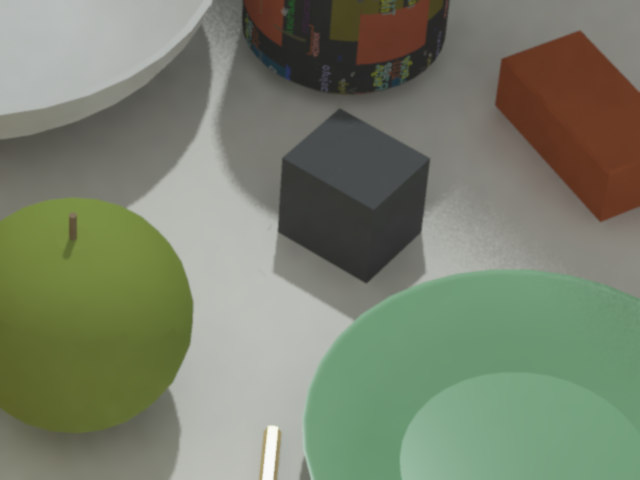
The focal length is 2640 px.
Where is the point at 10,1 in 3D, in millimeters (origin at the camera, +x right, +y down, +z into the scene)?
(-119, -91, 1013)

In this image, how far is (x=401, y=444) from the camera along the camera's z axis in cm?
86.8

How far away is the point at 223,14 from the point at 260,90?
0.045 metres

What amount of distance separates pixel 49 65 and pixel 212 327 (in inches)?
5.58

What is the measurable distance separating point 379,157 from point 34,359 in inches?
6.23

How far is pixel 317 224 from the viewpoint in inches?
36.31

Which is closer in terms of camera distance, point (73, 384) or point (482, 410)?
point (73, 384)

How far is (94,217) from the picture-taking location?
84.1cm

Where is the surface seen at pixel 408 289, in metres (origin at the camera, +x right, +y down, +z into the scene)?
(0.030, 0.017, 0.896)

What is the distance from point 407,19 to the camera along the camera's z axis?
0.966 m

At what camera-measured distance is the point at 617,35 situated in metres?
1.025

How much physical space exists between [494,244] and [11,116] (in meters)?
0.177

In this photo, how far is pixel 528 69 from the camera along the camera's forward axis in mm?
969

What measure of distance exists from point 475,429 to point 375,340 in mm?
45

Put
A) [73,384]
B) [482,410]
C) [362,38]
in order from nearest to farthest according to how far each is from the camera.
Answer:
[73,384] < [482,410] < [362,38]

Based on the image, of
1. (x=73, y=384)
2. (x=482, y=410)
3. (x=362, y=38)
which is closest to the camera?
(x=73, y=384)

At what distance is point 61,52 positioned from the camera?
0.994m

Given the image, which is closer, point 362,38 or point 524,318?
point 524,318

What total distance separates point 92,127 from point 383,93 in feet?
0.363

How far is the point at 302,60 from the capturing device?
0.977 meters

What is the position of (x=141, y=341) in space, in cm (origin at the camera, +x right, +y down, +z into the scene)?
(-5.6, 3.2, 82.9)

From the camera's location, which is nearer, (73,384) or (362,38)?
(73,384)

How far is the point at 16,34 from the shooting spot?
1000mm
